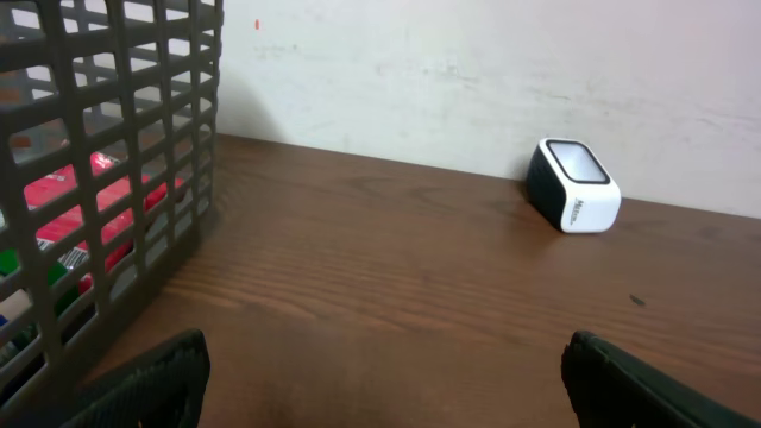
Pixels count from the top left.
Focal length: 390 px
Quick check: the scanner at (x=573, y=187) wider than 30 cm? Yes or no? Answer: no
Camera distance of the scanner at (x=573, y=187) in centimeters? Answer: approximately 46.4 cm
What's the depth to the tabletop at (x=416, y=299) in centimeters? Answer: approximately 35.0 cm
